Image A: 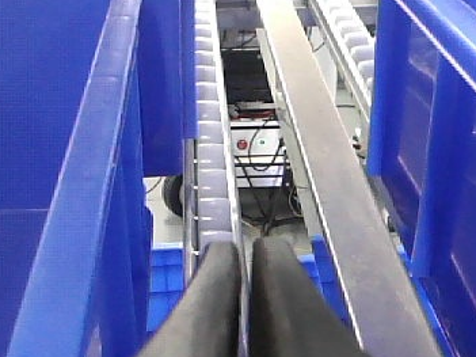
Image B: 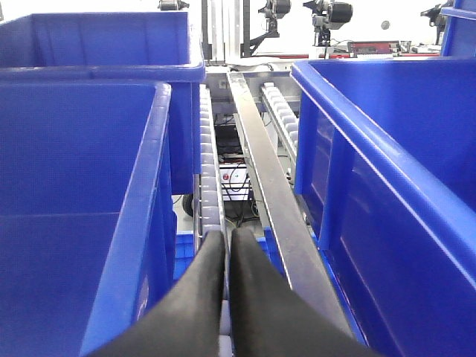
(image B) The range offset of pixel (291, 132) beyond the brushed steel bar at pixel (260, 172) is 246mm.
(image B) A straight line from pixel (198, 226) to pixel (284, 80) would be 604mm long.
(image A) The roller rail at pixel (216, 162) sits 519mm from the camera.
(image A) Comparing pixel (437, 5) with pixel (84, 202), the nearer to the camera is pixel (84, 202).
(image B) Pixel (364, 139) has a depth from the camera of 241mm.
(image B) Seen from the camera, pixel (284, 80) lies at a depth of 951mm.
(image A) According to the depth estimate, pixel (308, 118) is 476mm from the camera.
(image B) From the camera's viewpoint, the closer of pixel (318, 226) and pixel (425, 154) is pixel (318, 226).
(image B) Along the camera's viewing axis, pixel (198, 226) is 453mm out.
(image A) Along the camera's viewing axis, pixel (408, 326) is 288mm out.
